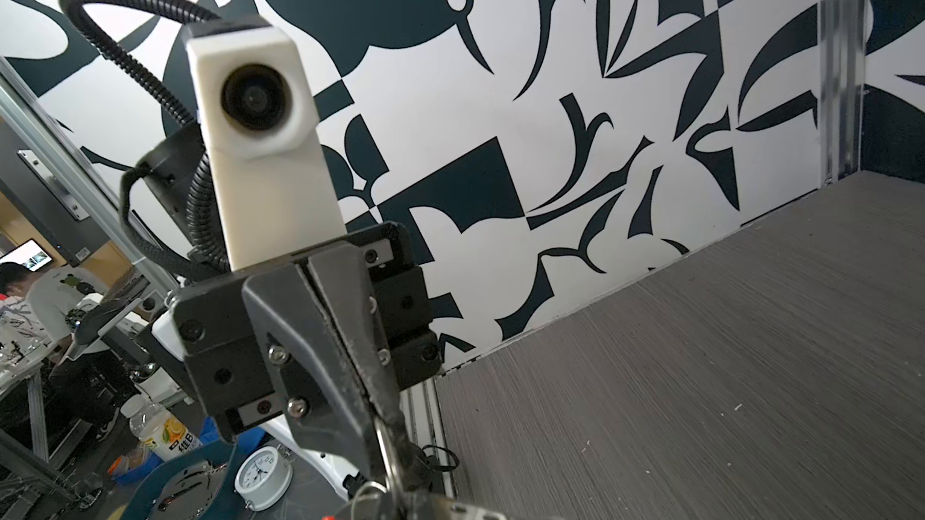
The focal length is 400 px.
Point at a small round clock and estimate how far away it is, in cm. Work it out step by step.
Position in the image: (266, 470)
Opposite edges: (246, 460), (280, 497)
Span in the image = √((280 − 246)² + (497 − 460)²) = 50 px
Physical span ≈ 8.8 cm
Distance from the camera = focal length × physical span / span in the image = 400 × 8.8 / 50 = 70.4 cm
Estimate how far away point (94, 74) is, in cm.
53.7
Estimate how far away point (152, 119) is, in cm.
56.5
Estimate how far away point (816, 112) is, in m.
0.626
